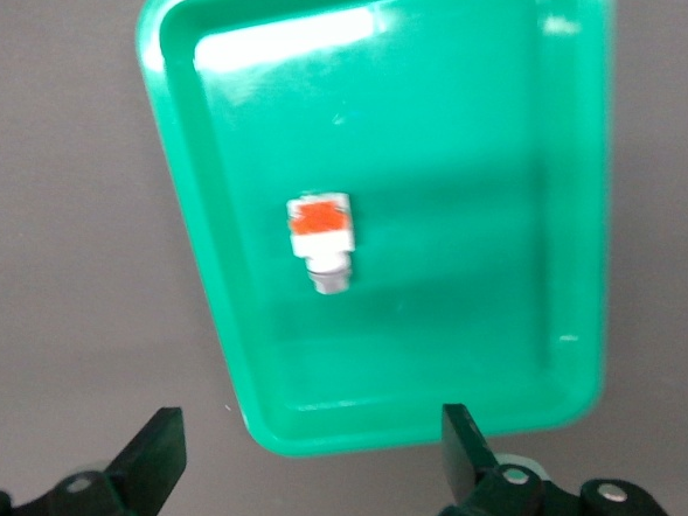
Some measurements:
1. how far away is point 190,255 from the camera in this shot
From where the picture was taken, point 190,255 is about 32.8cm away.
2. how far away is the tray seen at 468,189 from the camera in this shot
From where the picture was taken, the tray seen at 468,189 is about 30.5cm away.
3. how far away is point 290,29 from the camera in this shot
From where the picture was taken, point 290,29 is about 27.7cm away.
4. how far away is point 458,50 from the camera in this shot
From where the picture was taken, point 458,50 is about 27.8cm away.
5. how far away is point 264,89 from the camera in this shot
From where the picture was taken, point 264,89 is about 28.8cm away.
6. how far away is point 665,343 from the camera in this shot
From where the picture was taken, point 665,343 is about 34.0cm away.
